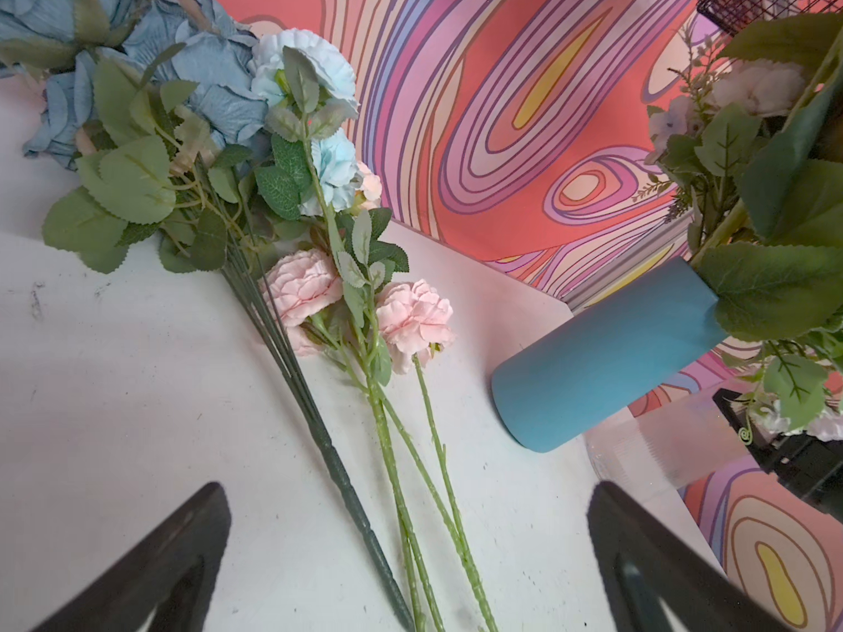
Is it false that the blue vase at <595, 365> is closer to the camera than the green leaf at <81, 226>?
yes
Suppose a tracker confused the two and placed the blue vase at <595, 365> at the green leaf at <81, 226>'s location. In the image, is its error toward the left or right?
left
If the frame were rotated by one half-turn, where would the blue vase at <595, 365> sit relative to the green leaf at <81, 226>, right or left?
left
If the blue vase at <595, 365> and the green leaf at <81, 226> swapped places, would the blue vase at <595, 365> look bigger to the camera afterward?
yes
